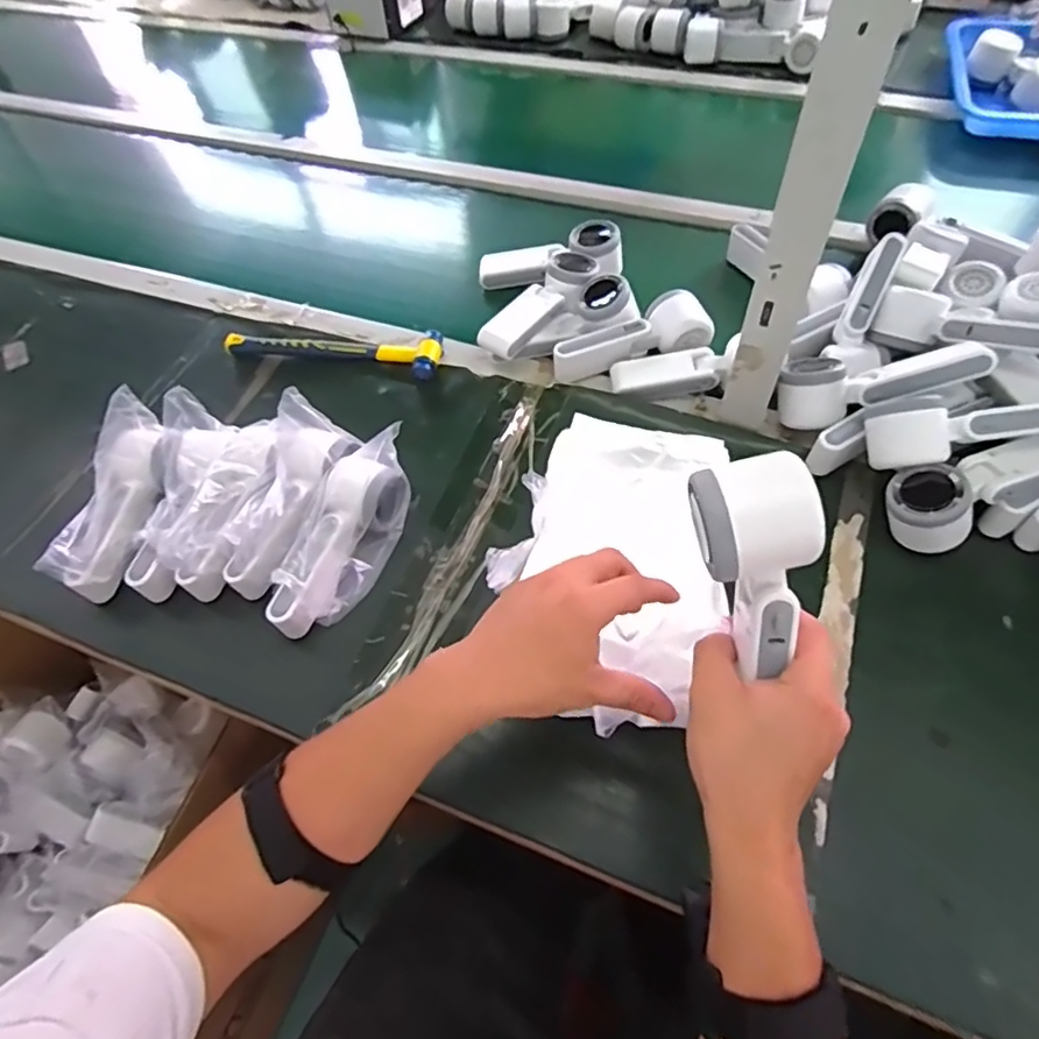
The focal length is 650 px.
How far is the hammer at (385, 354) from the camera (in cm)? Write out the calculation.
Edges: (227, 351), (443, 348)
Real size across the line of sight ≈ 24.1 cm
Size in pixels = sqrt((443 - 227)^2 + (351 - 348)^2) = 216 px
Depth = focal length * real size / size in pixels = 650 * 24.1 / 216 = 72.5 cm
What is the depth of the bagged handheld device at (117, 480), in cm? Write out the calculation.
Edges: (149, 409), (68, 588)
Real size across the line of sight ≈ 17.3 cm
Size in pixels = sqrt((149 - 68)^2 + (588 - 409)^2) = 196 px
Depth = focal length * real size / size in pixels = 650 * 17.3 / 196 = 57.4 cm
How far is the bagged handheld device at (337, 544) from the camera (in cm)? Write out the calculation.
Edges: (399, 422), (282, 634)
Real size across the line of sight ≈ 21.0 cm
Size in pixels = sqrt((399 - 282)^2 + (634 - 422)^2) = 242 px
Depth = focal length * real size / size in pixels = 650 * 21.0 / 242 = 56.4 cm
